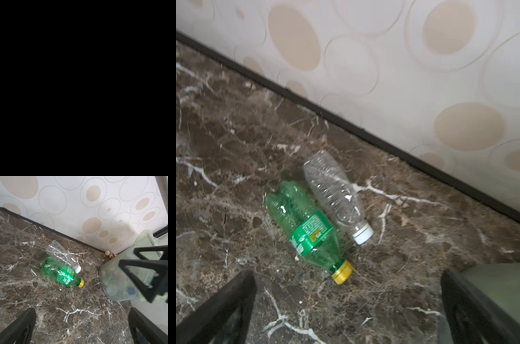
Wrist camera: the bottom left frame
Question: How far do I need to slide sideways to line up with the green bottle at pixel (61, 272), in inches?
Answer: left 2.4 in

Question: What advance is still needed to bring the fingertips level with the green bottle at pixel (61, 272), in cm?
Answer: 18.8 cm

